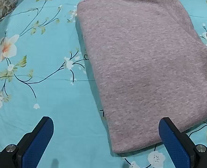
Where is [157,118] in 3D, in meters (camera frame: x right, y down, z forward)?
(0.074, 0.048, 0.187)

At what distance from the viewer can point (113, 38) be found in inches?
9.38

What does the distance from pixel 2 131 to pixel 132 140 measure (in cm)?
23.1

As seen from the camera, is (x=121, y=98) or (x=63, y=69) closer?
(x=121, y=98)

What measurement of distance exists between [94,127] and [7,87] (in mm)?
206

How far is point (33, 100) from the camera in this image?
242 millimetres

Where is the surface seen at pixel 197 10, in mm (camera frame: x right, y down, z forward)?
(289, -224, 327)

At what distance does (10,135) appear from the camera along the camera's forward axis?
208 millimetres

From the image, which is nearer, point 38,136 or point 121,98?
point 38,136

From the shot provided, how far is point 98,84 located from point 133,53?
0.074 meters

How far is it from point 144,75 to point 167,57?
0.179ft

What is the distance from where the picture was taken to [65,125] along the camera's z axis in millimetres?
218

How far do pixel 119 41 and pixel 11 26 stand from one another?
34.6cm

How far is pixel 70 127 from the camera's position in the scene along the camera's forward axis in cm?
21.6

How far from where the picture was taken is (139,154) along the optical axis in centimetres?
18.7

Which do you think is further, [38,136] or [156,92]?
[156,92]

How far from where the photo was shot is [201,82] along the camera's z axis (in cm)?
20.7

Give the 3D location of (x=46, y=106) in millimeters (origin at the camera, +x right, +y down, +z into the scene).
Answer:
(-100, 39, 235)

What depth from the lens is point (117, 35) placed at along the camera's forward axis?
0.242 m

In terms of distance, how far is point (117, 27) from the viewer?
0.824 ft

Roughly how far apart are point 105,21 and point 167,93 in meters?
0.171

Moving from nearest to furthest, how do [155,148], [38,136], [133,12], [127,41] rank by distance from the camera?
[38,136], [155,148], [127,41], [133,12]

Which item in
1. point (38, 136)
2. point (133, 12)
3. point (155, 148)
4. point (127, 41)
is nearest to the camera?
point (38, 136)
